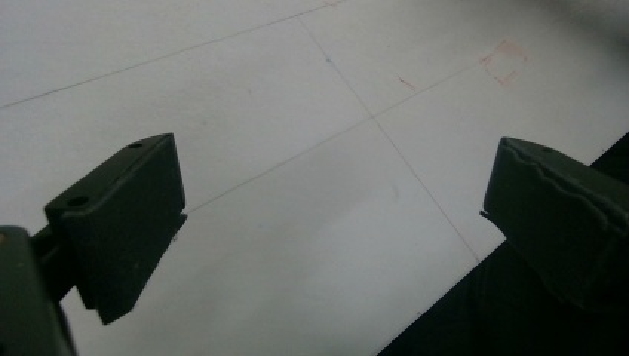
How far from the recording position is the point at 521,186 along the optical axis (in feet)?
0.257

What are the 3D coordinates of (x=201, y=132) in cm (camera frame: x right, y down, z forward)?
(-6.3, -2.5, 17.9)

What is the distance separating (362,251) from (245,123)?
98mm

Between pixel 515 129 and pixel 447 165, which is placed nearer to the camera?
pixel 447 165

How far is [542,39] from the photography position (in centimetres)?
27.9

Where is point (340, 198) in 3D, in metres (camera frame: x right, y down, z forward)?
(0.015, 0.011, 0.183)

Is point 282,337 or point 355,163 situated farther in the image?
point 355,163

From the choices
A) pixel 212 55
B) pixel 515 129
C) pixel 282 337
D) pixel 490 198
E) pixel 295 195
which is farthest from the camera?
pixel 515 129

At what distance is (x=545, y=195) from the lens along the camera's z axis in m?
0.072

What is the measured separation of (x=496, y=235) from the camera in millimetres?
197

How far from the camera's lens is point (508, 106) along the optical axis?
9.44 inches

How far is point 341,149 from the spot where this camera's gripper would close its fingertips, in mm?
89

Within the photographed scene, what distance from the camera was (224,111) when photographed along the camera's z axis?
18.7cm

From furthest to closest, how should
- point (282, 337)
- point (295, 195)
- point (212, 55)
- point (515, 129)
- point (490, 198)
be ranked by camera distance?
point (515, 129) > point (212, 55) > point (295, 195) > point (282, 337) > point (490, 198)

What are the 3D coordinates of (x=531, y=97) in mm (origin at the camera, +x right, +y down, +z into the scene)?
(169, -63, 249)

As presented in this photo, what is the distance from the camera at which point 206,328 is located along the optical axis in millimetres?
144

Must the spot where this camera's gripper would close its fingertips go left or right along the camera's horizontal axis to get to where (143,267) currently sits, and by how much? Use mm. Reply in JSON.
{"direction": "left", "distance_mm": 44}

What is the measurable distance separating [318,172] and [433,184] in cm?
7.4

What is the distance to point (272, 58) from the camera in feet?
0.683

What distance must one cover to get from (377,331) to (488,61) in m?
0.220

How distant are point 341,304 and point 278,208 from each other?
5.9cm

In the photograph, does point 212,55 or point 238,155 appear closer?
point 238,155

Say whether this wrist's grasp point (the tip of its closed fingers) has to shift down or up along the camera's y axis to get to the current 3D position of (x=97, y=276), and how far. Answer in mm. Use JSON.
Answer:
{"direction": "down", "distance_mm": 23}

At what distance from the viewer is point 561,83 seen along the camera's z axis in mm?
263

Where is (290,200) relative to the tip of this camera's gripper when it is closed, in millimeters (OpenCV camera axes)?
(-18, 17, 68)

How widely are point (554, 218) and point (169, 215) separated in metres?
0.091

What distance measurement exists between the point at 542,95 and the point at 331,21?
6.91 inches
